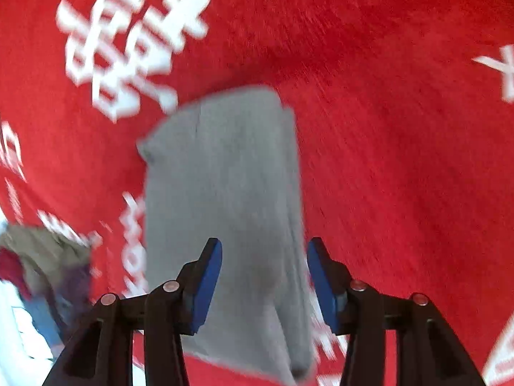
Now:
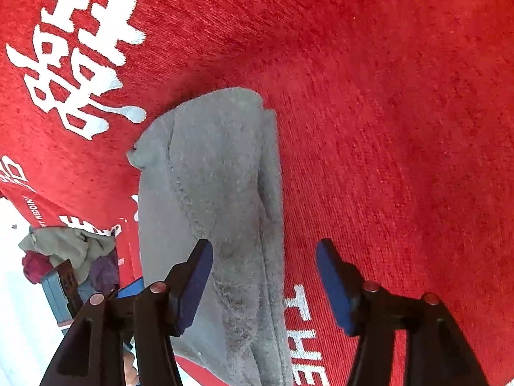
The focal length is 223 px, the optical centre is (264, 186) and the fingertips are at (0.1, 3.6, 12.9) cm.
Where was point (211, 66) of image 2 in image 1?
[247, 70]
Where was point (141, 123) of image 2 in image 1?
[169, 110]
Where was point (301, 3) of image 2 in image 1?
[323, 33]
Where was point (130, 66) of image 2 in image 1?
[184, 53]
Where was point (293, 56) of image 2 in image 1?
[308, 73]
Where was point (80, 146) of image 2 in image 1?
[99, 126]
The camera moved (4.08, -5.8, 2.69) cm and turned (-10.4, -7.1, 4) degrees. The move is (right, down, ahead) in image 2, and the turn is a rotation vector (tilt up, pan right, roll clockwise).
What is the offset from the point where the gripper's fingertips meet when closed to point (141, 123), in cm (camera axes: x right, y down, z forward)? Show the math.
In image 1: (169, 110)
Lens distortion: significant, but it mostly cancels in the depth
Corrected for the turn = (169, 110) rotated by (10.4, 7.1, -4) degrees = (188, 73)
Parallax in y = 73 - 123 = -50 px
Pixels from centre = 73 - 186 = -113 px
Depth = (focal length × move down - pixels from centre × move ahead) / parallax = (223 × (-5.8) - (-113) × 2.69) / (-50) = (-1293.4 - (-303.97)) / (-50) = -989.43 / (-50) = 19.8 cm
Right of the camera ≈ -12.8 cm
Down from the camera ≈ -6.4 cm
Offset = (right, down, depth) - fingertips = (-12.8, -6.4, 19.8) - (0.1, 3.6, 12.9) = (-12.9, -10.0, 6.9) cm
If I closed now, would that point be between the fingertips? no
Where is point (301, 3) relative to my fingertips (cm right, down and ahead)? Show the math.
In image 1: (323, 33)
Lens distortion: too large to triangulate
Depth by eye ≈ 11.3 cm
Right of the camera ≈ 2.5 cm
Down from the camera ≈ -12.5 cm
Offset = (right, down, depth) - fingertips = (2.5, -12.5, 11.3) - (0.1, 3.6, 12.9) = (2.4, -16.1, -1.6) cm
If I closed now, would that point be between the fingertips? no
